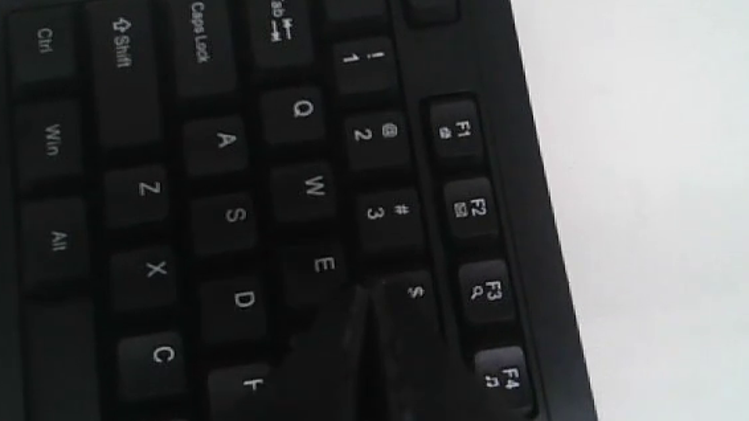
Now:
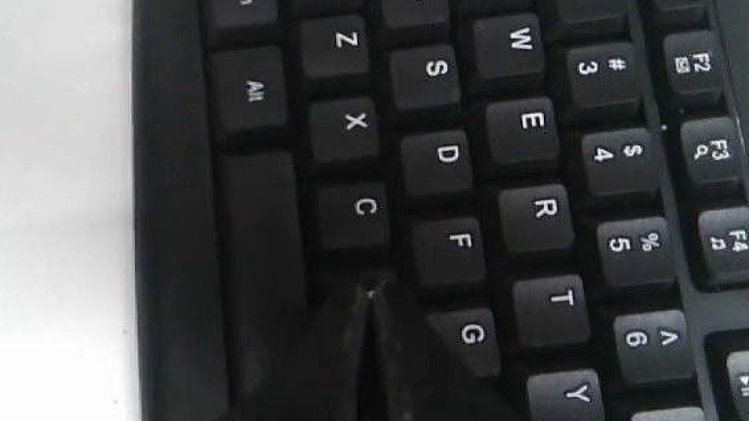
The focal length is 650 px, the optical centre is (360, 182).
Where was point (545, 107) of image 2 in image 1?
[335, 252]
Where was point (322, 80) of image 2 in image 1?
[124, 229]
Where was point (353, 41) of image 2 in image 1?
[156, 189]
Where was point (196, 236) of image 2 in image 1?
[1, 384]
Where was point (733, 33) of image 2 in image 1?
[511, 177]
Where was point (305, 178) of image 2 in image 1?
[106, 325]
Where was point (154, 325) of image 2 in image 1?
out of view
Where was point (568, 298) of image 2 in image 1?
out of view
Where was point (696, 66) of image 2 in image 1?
[472, 212]
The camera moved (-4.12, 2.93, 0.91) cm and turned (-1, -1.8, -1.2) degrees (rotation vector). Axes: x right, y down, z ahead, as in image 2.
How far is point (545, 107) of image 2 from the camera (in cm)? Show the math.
In image 1: (335, 252)
Lens distortion: small
With the camera's turn undone = (335, 252) rotated by (1, 1.8, 1.2) degrees = (354, 240)
Disparity in x = 354 - 545 = -191 px
Pixels from centre = 354 - 360 = -6 px
Depth = (focal length * move right - pixels from centre * move ahead) / disparity = (650 * (-4.12) - (-6) * 0.91) / (-191) = (-2678 - (-5.46)) / (-191) = -2672.54 / (-191) = 14.0 cm
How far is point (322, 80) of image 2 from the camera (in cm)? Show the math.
In image 1: (124, 229)
Lens distortion: small
With the camera's turn undone = (124, 229) rotated by (1, 1.8, 1.2) degrees = (146, 212)
Disparity in x = 146 - 322 = -176 px
Pixels from centre = 146 - 360 = -214 px
Depth = (focal length * move right - pixels from centre * move ahead) / disparity = (650 * (-4.12) - (-214) * 0.91) / (-176) = (-2678 - (-194.74)) / (-176) = -2483.26 / (-176) = 14.1 cm
